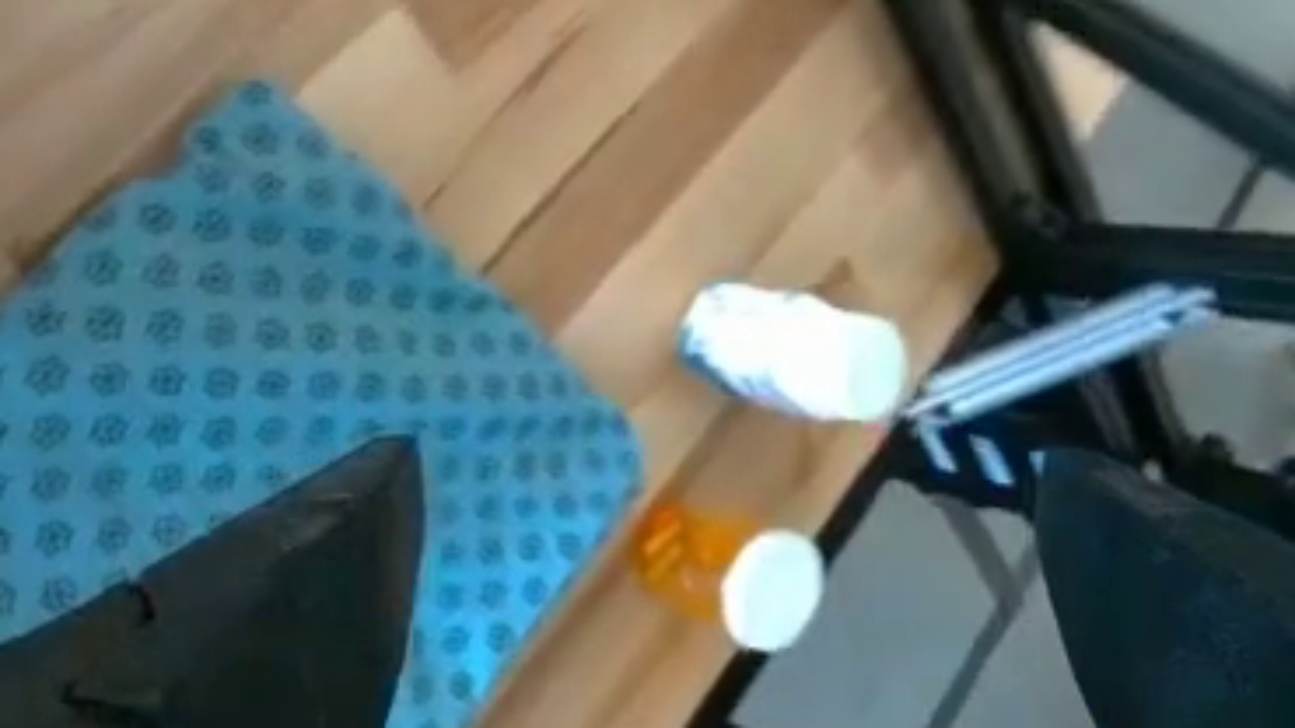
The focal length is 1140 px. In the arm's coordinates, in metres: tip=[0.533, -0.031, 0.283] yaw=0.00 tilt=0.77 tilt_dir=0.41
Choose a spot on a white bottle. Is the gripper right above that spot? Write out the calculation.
White bottle: at (796, 351)
Going straight down, the gripper lands at: (50, 335)
Offset right in the picture ~ 0.245 m
Offset up in the picture ~ -0.019 m
Picture right, in the arm's axes = (cos(yaw), sin(yaw)) = (cos(0.00), sin(0.00)) = (1.000, 0.000)
Picture up, in the arm's axes = (-sin(yaw), cos(yaw)) = (0.000, 1.000)
Move = offset right * picture right + offset up * picture up = 0.245 * (1.000, 0.000) + (-0.019) * (0.000, 1.000) = (0.245, -0.019) m
Goal = tip + move = (0.533, -0.031) + (0.245, -0.019) = (0.778, -0.050) m
Distance to move = sqrt(0.245**2 + (-0.019)**2) = 0.246 m
Lined up (within 0.02 m)? 0.246 >= 0.02, so no
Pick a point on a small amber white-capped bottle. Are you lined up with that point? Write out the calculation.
Small amber white-capped bottle: at (722, 568)
Going straight down, the gripper lands at: (50, 335)
Offset right in the picture ~ 0.223 m
Offset up in the picture ~ -0.101 m
Picture right, in the arm's axes = (cos(yaw), sin(yaw)) = (cos(0.00), sin(0.00)) = (1.000, 0.000)
Picture up, in the arm's axes = (-sin(yaw), cos(yaw)) = (0.000, 1.000)
Move = offset right * picture right + offset up * picture up = 0.223 * (1.000, 0.000) + (-0.101) * (0.000, 1.000) = (0.223, -0.101) m
Goal = tip + move = (0.533, -0.031) + (0.223, -0.101) = (0.756, -0.132) m
Distance to move = sqrt(0.223**2 + (-0.101)**2) = 0.245 m
Lined up (within 0.02 m)? 0.245 >= 0.02, so no
